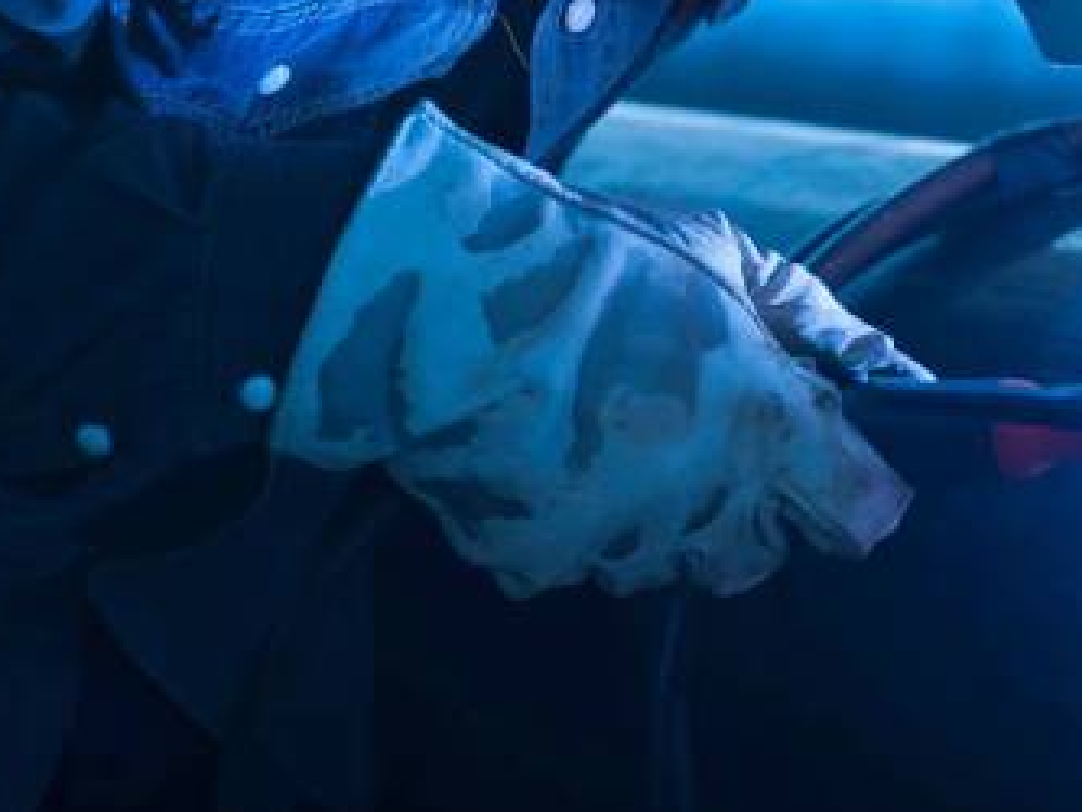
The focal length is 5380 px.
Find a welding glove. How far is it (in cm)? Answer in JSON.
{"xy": [586, 378], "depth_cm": 150.3}
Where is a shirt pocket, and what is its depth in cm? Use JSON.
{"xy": [297, 47], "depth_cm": 165.7}
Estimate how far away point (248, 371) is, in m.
1.508
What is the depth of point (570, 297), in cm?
150.7
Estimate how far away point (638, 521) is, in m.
1.522
